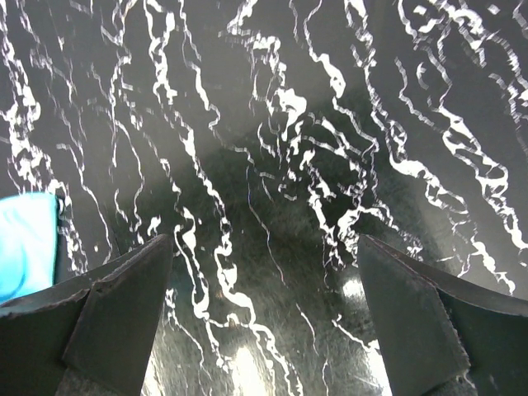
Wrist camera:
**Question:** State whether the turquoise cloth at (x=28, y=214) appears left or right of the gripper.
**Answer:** left

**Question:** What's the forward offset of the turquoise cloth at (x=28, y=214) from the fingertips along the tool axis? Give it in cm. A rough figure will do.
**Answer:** 16 cm

